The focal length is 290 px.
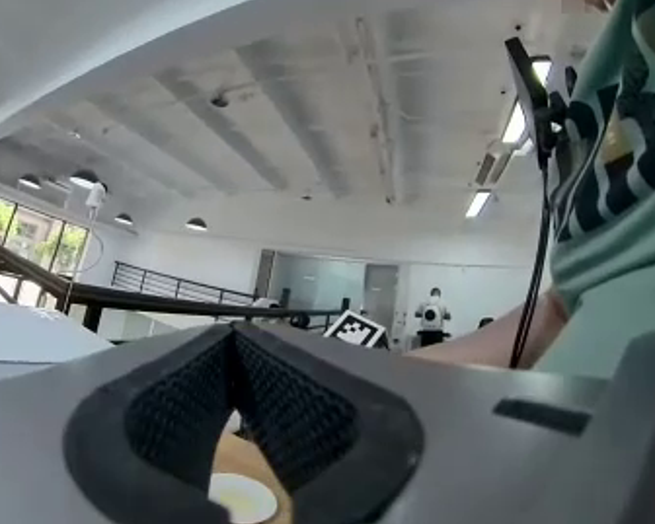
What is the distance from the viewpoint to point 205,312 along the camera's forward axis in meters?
1.724

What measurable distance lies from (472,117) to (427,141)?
77.8cm

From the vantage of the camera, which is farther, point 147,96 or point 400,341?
point 400,341

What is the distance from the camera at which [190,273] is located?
6767 millimetres

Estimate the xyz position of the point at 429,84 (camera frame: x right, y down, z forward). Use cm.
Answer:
(124.5, -183.9, 298.4)

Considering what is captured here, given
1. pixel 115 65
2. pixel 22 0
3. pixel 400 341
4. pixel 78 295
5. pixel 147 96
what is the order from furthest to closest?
pixel 400 341
pixel 147 96
pixel 22 0
pixel 115 65
pixel 78 295

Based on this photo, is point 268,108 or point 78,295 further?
point 268,108

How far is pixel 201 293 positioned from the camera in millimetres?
6777

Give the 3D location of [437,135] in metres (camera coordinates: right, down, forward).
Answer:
(1.600, -1.638, 3.966)

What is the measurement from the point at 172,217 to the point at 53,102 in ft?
19.699

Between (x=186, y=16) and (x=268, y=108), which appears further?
(x=268, y=108)

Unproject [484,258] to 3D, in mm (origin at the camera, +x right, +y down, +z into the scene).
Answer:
(3217, 33, 6297)

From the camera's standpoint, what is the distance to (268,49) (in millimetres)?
2622

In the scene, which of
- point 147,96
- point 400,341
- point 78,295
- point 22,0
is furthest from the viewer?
point 400,341

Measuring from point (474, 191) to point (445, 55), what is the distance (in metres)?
2.424

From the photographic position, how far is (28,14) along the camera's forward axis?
4.671ft

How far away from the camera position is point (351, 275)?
701.6cm

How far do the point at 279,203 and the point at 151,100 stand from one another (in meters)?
4.025

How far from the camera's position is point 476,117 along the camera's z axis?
3460mm

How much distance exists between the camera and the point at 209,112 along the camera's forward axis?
3.941 meters

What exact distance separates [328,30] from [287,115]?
5.092ft

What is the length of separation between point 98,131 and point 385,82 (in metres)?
5.071

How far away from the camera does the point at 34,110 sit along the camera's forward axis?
54.98 inches
